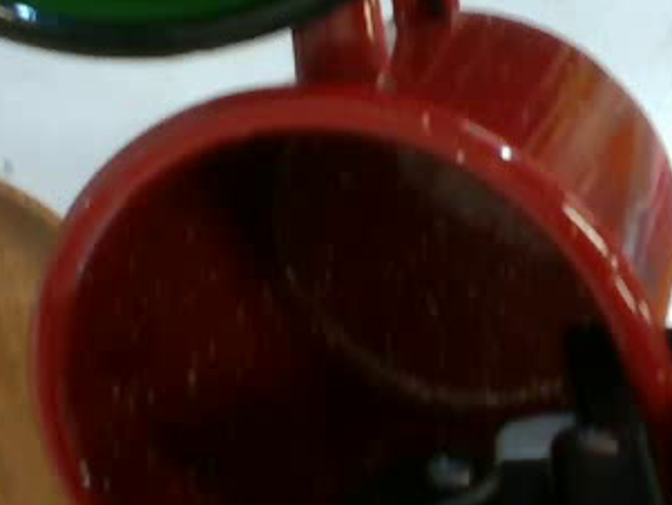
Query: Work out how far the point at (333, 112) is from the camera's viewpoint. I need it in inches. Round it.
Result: 6 inches
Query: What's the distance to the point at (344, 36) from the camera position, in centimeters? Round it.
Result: 18 centimeters
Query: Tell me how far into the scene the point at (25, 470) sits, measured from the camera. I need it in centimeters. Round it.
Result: 34 centimeters
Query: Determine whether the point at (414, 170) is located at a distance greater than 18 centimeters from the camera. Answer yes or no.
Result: Yes
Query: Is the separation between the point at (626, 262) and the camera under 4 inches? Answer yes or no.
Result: No
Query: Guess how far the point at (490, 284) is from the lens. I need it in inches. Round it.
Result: 9 inches
